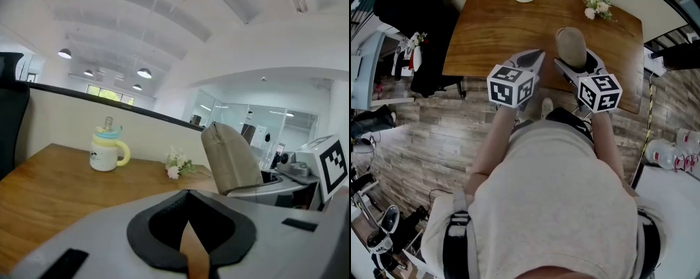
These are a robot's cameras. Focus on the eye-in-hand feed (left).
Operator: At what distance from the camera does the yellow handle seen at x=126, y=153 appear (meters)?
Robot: I'd say 0.423 meters.
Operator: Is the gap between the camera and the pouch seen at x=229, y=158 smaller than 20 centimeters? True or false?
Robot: True.
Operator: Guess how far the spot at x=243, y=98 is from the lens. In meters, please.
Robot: I'd say 3.020 meters.
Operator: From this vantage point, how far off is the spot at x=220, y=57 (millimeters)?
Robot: 1860 millimeters or so.
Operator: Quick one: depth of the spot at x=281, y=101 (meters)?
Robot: The spot at x=281, y=101 sits about 1.956 meters away.
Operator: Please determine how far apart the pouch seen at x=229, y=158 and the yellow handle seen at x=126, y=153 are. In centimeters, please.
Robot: My estimate is 41.0 centimeters.
